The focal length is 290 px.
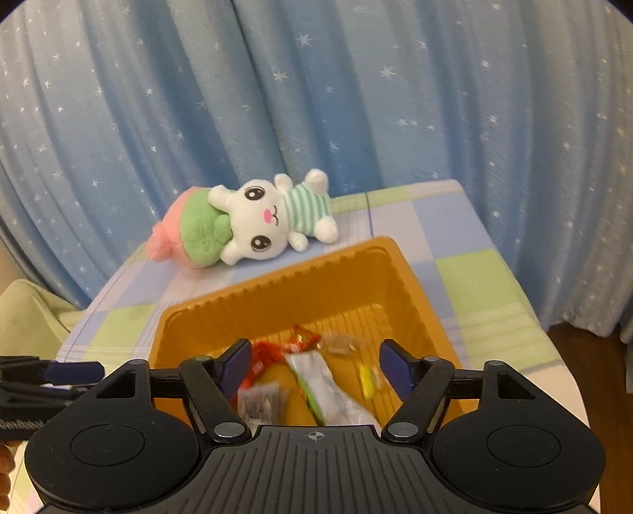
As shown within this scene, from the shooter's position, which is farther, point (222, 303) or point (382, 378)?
point (222, 303)

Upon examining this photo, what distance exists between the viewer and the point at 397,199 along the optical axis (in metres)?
0.496

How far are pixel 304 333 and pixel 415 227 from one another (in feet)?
0.762

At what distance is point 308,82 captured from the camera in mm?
510

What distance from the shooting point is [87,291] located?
101.6cm

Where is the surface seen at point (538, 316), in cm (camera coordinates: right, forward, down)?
(69.6, 73.0, 13.6)

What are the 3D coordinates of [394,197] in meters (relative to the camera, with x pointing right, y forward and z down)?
(0.142, 0.506, -0.136)

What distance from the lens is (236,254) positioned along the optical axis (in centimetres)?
45.0

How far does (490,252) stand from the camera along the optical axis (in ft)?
1.077

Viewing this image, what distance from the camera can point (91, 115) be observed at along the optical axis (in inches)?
20.79

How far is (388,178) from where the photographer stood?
0.580m

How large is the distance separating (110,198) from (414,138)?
0.817 m

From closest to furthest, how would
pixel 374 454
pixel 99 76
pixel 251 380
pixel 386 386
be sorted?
pixel 374 454
pixel 386 386
pixel 251 380
pixel 99 76

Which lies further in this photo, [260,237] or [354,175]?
[354,175]

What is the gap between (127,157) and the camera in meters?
0.605

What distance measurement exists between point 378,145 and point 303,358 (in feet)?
1.504

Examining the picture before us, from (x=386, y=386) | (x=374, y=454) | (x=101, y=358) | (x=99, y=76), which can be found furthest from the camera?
(x=99, y=76)

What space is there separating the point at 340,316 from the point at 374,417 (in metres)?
0.122

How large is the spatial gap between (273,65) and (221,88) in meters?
0.107

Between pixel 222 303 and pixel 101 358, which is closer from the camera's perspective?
pixel 222 303

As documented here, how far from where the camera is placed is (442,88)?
453mm

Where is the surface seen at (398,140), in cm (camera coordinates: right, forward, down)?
(16.1, 52.2, -25.9)

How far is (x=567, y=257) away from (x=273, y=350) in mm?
743
